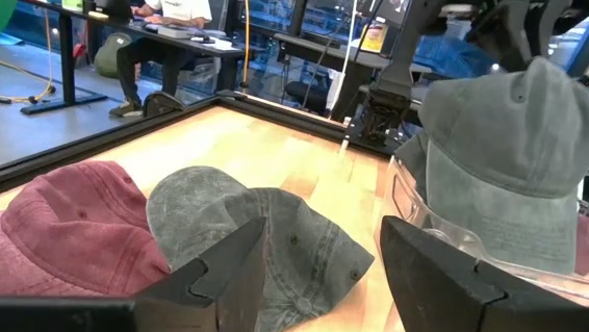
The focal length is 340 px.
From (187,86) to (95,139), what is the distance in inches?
86.36

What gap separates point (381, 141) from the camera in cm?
72.2

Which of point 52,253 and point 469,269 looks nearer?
point 469,269

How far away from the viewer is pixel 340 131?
2.593ft

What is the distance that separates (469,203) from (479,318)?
0.302 m

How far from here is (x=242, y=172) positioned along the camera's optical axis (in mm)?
518

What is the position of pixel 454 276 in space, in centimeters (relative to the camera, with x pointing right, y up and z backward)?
(3.3, -2.3, -6.9)

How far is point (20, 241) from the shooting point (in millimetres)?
228

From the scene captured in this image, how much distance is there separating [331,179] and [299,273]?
0.948 ft

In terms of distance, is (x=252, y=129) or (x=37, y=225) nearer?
(x=37, y=225)

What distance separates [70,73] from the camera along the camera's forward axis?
223.9 cm

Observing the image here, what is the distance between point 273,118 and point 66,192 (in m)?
0.516

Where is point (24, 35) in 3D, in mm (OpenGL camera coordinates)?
(-2625, 1265, -3203)

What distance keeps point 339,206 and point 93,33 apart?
2995mm

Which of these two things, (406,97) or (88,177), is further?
(406,97)

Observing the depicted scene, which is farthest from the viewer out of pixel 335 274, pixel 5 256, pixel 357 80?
pixel 357 80

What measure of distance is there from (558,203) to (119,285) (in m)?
0.389

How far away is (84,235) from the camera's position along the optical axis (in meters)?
0.241

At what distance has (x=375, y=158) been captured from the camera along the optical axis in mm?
729

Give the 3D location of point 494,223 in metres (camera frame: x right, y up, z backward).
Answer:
(0.190, -0.054, -0.321)

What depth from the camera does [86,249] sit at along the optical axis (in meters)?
0.240

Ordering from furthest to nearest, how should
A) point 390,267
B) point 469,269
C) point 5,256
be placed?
point 5,256 > point 390,267 > point 469,269

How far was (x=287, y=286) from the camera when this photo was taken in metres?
0.296
